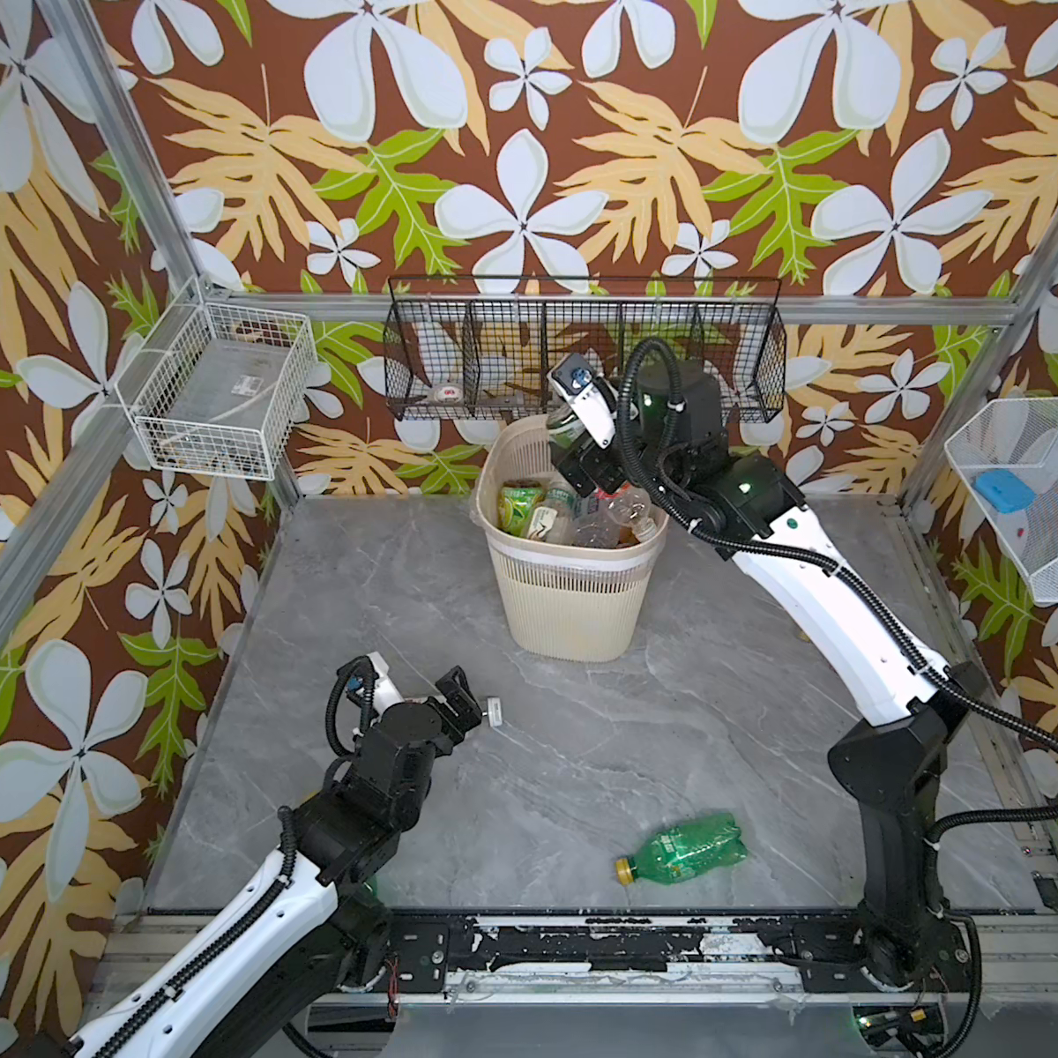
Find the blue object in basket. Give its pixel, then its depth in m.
(1002, 488), 0.874 m
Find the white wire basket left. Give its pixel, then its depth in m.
(218, 387), 0.870 m
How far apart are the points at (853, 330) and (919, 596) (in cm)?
46.1
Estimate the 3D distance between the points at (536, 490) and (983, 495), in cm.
60.9
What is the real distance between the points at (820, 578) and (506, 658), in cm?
60.1
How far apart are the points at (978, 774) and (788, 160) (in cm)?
85.7
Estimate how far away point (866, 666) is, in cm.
49.9
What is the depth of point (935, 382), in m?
1.064
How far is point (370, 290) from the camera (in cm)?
94.0
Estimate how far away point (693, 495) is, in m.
0.542
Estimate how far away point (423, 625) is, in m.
1.061
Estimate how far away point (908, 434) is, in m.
1.146
